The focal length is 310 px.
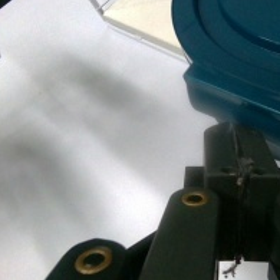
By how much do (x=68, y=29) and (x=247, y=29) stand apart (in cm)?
27.8

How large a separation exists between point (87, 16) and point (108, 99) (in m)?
0.133

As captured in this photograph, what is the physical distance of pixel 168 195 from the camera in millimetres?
180

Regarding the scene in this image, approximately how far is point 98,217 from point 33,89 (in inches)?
6.25

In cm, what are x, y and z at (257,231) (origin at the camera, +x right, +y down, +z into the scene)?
(2.9, 2.3, 7.4)

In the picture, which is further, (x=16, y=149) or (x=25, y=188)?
(x=16, y=149)

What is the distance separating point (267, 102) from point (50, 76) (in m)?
0.257

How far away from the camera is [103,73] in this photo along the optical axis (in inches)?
10.64

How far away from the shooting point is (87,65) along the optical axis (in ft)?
0.946

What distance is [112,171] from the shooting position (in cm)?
21.0

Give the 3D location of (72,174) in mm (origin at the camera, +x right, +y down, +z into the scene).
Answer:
(-44, 23, 226)

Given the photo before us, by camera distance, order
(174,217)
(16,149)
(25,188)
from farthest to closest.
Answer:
(16,149) → (25,188) → (174,217)

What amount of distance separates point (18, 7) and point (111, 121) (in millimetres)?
279

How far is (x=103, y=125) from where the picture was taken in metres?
0.237

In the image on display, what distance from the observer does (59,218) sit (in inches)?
8.27

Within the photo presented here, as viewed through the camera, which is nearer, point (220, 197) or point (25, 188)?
point (220, 197)

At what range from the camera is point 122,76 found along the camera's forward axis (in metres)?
0.258

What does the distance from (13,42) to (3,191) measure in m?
0.199

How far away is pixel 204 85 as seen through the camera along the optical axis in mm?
92

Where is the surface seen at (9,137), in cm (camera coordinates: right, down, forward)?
(-10.6, -0.3, 28.3)

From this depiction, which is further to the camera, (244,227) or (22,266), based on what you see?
(22,266)

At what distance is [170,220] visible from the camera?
0.064 metres

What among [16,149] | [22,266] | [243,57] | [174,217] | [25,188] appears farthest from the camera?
[16,149]
